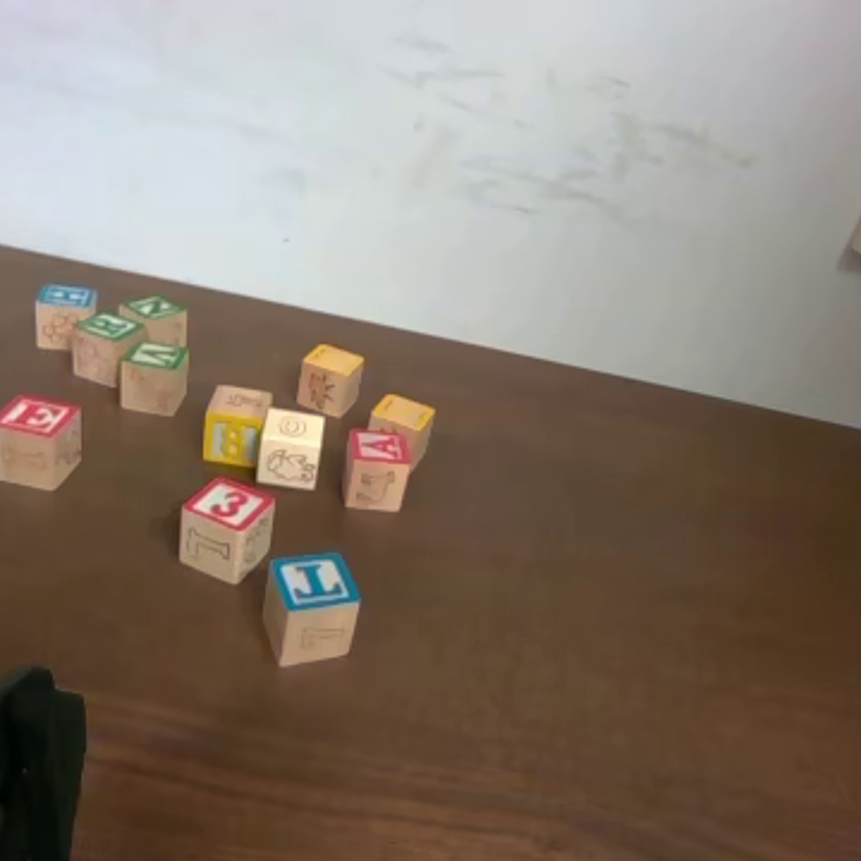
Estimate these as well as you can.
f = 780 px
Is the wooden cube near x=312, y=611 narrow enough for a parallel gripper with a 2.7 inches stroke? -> yep
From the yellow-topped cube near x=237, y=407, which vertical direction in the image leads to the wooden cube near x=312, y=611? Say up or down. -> down
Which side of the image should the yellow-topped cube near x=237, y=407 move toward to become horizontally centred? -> right
